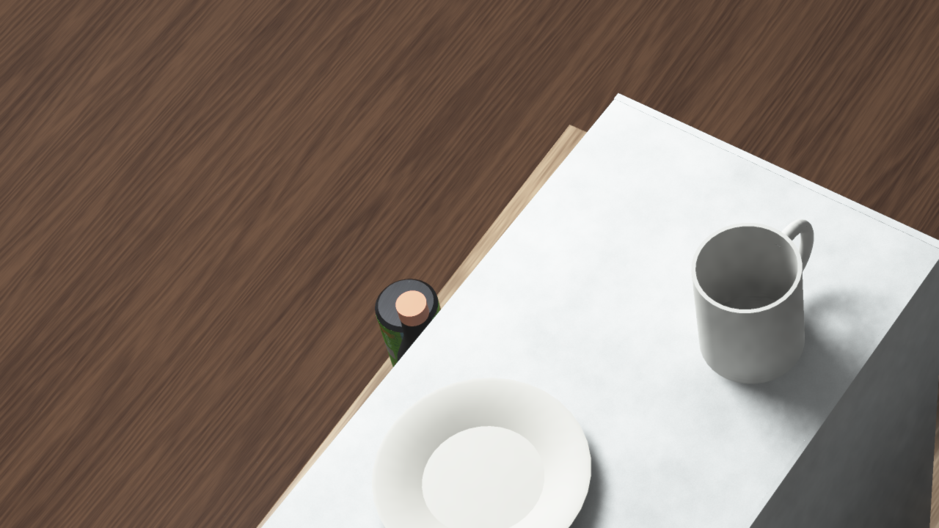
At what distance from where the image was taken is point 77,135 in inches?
136.64

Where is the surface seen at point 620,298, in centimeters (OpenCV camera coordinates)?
(11.5, 2.6, 162.3)

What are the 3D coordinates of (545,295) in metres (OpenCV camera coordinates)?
(0.058, 0.024, 1.635)

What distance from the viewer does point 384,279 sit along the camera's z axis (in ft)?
10.547

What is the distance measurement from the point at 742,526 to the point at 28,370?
1918 mm

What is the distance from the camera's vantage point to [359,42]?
3.496m

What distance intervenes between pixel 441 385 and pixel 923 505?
539 mm

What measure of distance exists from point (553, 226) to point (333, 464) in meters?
0.261

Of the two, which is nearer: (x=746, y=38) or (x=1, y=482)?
(x=1, y=482)

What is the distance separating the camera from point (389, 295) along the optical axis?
219.8 centimetres

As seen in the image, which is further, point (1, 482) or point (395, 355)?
point (1, 482)

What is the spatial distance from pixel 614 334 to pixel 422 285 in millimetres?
615

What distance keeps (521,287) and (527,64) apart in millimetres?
1807

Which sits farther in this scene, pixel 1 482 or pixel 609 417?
pixel 1 482

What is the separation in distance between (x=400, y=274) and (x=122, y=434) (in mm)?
475

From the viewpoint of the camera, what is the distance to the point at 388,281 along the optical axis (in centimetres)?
321.1

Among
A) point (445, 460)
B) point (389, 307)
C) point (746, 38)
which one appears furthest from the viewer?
point (746, 38)

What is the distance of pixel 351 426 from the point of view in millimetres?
1593

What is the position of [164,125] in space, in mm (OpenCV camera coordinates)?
(-493, -224, 3455)

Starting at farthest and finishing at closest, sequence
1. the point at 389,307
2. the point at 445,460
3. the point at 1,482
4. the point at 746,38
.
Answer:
the point at 746,38, the point at 1,482, the point at 389,307, the point at 445,460

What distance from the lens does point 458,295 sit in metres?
1.647

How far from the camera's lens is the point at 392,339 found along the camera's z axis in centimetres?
219.5

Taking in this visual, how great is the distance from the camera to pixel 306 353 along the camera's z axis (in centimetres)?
315.7
